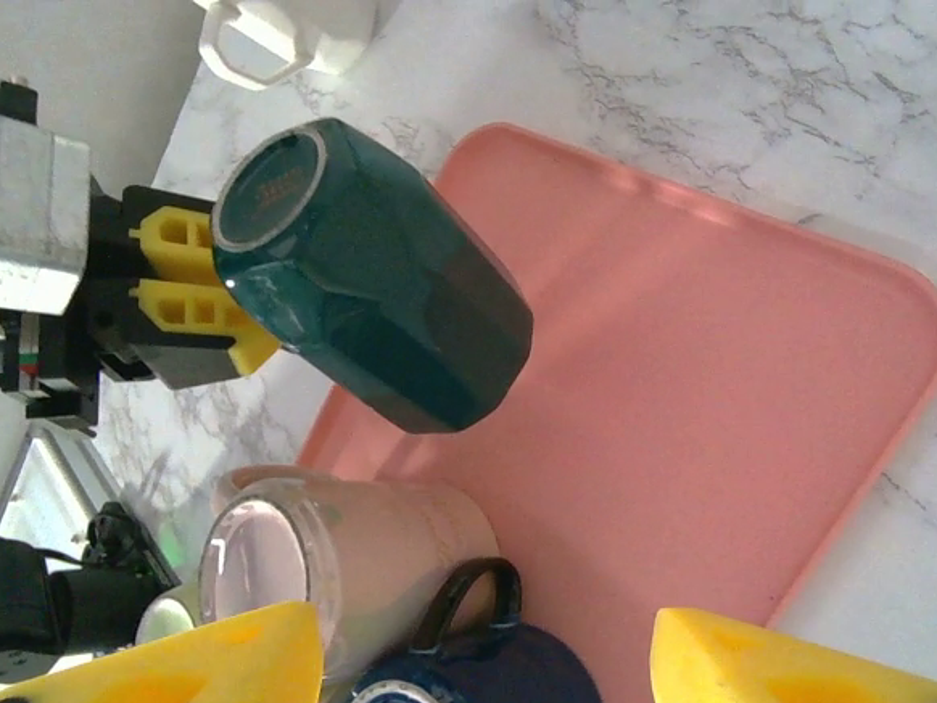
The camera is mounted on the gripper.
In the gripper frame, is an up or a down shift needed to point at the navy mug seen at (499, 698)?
down
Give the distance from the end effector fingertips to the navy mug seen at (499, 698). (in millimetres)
approximately 165 millimetres
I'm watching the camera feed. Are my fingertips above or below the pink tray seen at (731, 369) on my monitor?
below
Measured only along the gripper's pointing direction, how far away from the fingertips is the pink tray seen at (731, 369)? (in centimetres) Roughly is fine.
approximately 18 centimetres
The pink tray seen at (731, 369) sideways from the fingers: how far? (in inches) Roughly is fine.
4 inches right
